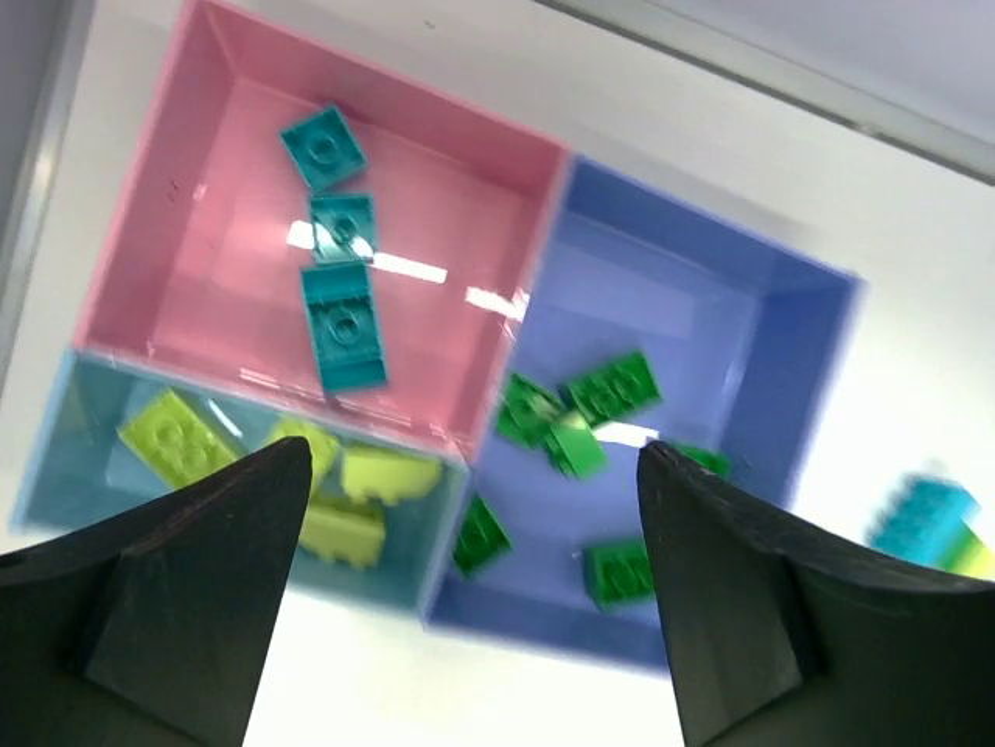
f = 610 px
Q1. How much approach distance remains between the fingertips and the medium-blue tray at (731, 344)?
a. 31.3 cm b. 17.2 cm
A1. b. 17.2 cm

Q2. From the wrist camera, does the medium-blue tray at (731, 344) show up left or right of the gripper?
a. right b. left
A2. a. right

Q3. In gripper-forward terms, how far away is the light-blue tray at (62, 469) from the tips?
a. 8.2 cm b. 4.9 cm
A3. b. 4.9 cm

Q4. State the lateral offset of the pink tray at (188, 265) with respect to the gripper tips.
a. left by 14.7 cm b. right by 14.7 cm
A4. a. left by 14.7 cm

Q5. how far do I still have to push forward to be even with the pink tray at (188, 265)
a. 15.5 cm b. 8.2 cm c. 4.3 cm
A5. a. 15.5 cm

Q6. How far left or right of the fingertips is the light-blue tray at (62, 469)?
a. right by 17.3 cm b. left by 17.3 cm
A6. b. left by 17.3 cm

